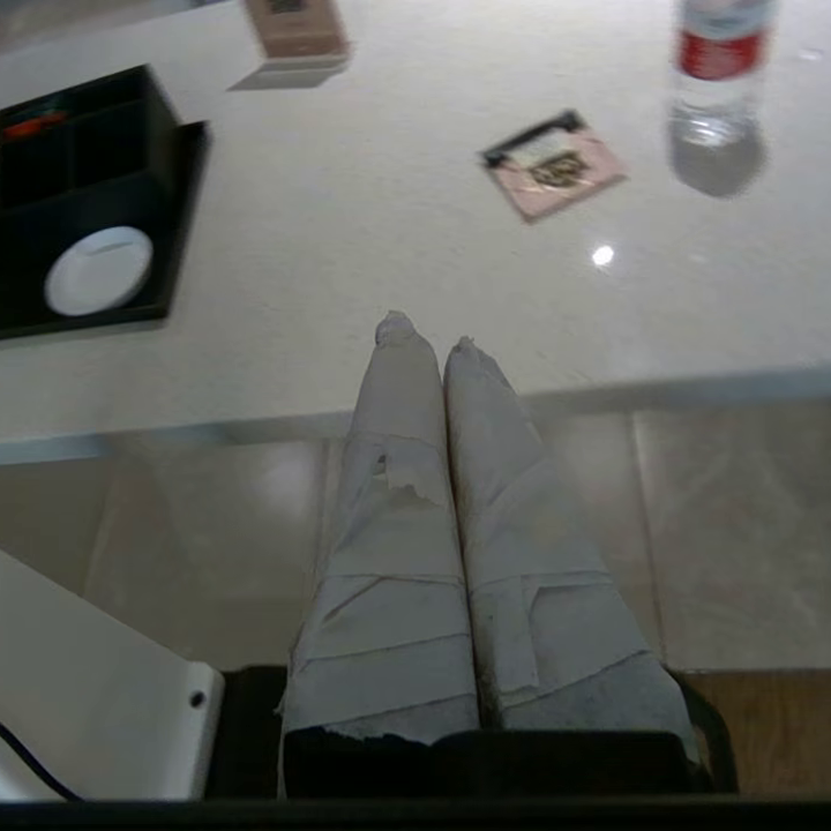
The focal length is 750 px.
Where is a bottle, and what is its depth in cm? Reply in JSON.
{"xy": [734, 53], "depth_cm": 52.0}
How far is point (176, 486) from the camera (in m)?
1.615
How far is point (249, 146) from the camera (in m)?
0.743
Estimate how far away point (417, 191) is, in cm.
65.0
